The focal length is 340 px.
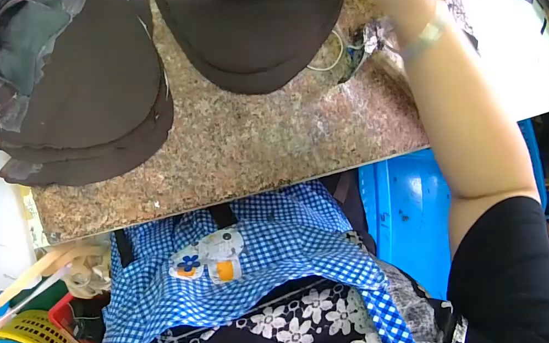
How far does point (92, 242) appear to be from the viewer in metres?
0.441

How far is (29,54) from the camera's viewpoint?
0.254m

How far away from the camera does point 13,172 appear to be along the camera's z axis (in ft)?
0.913

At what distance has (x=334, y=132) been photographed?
1.173 feet

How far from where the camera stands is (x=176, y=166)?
0.323m

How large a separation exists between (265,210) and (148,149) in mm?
158

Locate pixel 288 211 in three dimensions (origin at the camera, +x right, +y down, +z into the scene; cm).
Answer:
(1.8, 4.7, 40.9)

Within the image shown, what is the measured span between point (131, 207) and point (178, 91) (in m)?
0.125

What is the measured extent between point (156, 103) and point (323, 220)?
233 millimetres

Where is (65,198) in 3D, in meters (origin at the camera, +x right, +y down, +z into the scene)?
(-0.209, 0.025, 0.298)

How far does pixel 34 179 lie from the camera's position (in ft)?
0.942

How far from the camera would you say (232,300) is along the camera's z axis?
0.223 metres

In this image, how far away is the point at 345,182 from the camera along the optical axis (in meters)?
0.477

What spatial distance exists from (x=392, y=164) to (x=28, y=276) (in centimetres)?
65.6

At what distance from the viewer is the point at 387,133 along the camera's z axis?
372 mm

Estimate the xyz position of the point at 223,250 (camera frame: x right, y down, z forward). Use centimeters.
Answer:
(-4.5, 7.2, 30.4)
